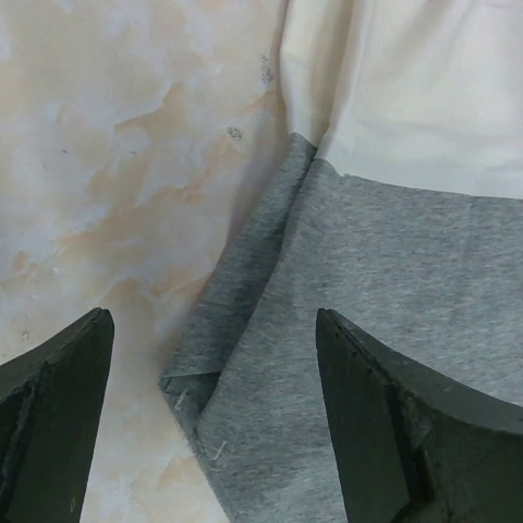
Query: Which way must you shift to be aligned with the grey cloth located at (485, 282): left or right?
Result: right
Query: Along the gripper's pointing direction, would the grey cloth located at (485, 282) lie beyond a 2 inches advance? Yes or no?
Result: no
